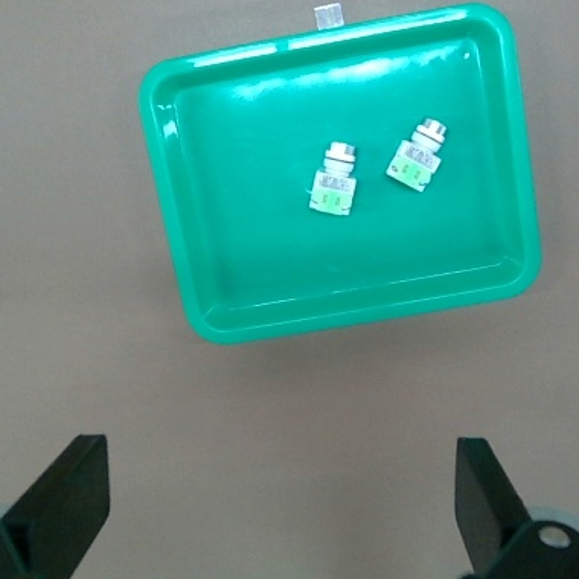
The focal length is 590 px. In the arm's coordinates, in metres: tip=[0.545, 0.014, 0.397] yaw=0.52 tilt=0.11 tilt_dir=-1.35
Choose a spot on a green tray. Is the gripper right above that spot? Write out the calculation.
Green tray: pixel (241, 122)
Spot straight below the gripper: (324, 212)
Offset right in the picture ≈ -0.075 m
Offset up in the picture ≈ 0.086 m
Picture right, in the arm's axes = (cos(yaw), sin(yaw)) = (cos(0.52), sin(0.52)) = (0.868, 0.497)
Picture up, in the arm's axes = (-sin(yaw), cos(yaw)) = (-0.497, 0.868)
Move = offset right × picture right + offset up × picture up = -0.075 × (0.868, 0.497) + 0.086 × (-0.497, 0.868) = (-0.108, 0.037) m
New position = tip + move = (0.545, 0.014) + (-0.108, 0.037) = (0.437, 0.051) m
Length of the move = √((-0.108)² + 0.037²) = 0.114 m
Lined up (within 0.02 m)? 0.114 ≥ 0.02, so no
